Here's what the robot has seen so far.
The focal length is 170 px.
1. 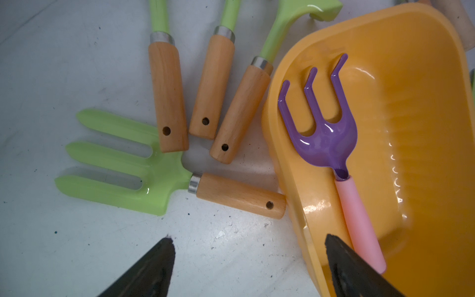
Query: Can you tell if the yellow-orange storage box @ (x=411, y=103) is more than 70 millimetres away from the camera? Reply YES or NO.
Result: YES
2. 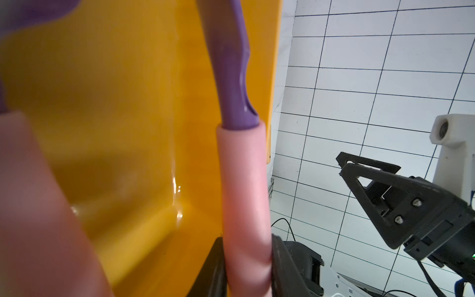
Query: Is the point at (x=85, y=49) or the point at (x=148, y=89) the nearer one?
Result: the point at (x=85, y=49)
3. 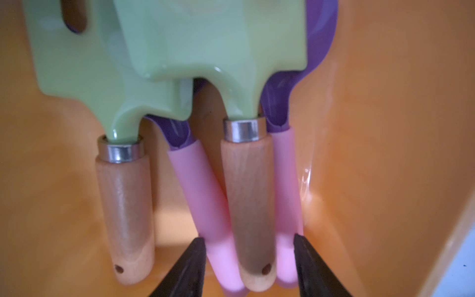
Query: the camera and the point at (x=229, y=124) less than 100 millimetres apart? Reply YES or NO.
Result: YES
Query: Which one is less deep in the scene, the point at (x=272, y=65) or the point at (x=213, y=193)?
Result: the point at (x=272, y=65)
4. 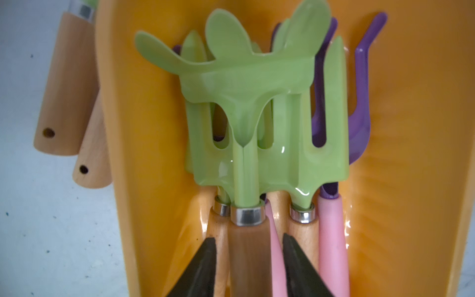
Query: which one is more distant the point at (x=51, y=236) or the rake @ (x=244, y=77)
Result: Looks like the point at (x=51, y=236).
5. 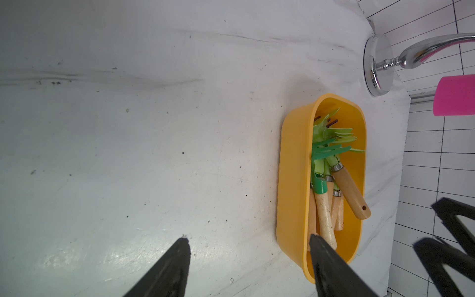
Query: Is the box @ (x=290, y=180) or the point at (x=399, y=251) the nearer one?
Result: Looks like the box @ (x=290, y=180).
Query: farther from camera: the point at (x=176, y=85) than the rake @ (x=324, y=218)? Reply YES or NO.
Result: NO
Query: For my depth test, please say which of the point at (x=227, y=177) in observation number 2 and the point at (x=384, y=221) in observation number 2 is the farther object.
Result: Looks like the point at (x=384, y=221) in observation number 2.
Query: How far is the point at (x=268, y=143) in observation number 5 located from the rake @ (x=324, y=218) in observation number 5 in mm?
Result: Close to 137 millimetres.
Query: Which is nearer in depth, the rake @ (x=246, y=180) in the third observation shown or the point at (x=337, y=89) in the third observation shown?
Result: The rake @ (x=246, y=180) in the third observation shown is in front.
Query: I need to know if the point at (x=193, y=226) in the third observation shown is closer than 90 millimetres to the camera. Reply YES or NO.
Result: NO
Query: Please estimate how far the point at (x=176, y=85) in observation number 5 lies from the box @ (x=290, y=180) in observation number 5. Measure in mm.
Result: It comes to 184 millimetres.
